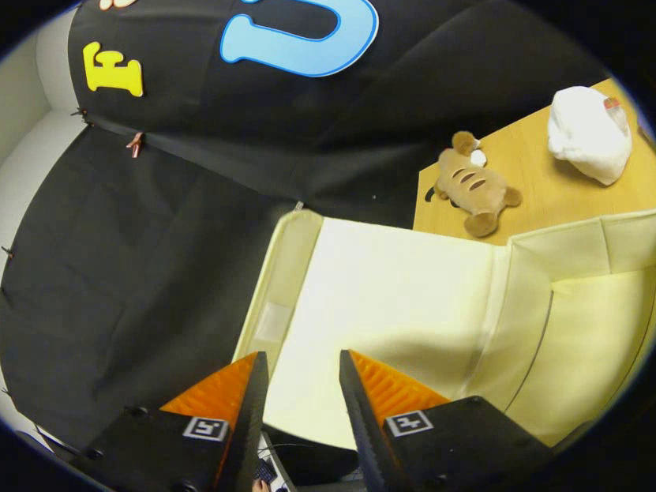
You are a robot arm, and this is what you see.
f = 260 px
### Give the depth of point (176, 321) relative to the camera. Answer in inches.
28.7 inches

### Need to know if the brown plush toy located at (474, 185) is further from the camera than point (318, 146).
Nope

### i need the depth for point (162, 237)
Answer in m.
0.777 metres

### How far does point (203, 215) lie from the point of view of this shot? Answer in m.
0.840 metres

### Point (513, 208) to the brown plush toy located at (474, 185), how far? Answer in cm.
8.5 centimetres

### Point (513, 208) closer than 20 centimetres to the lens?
Nope

